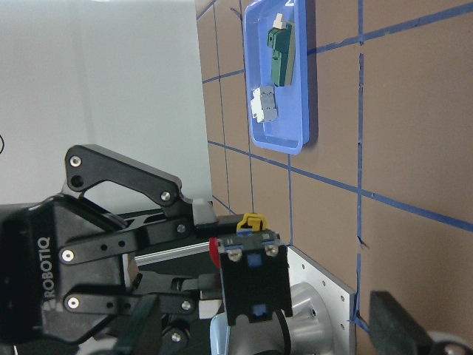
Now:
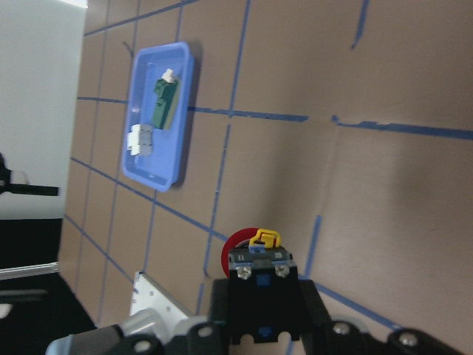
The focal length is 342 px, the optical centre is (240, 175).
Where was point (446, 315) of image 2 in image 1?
out of view
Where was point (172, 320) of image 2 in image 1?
[330, 296]
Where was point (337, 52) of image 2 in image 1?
out of view
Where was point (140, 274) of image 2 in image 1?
[288, 246]
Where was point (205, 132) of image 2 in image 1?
[333, 73]
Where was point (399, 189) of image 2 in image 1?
out of view
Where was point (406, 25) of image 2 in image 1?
out of view
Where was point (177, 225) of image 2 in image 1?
[317, 190]
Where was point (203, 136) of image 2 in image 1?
[331, 79]
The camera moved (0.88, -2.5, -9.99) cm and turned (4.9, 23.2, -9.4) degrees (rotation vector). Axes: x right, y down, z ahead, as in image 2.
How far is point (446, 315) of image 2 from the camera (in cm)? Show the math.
Same point in image 1: out of view, so can't triangulate
Depth ≈ 38.2 cm
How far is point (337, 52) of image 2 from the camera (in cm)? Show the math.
Same point in image 1: out of view, so can't triangulate
Depth ≈ 49.8 cm
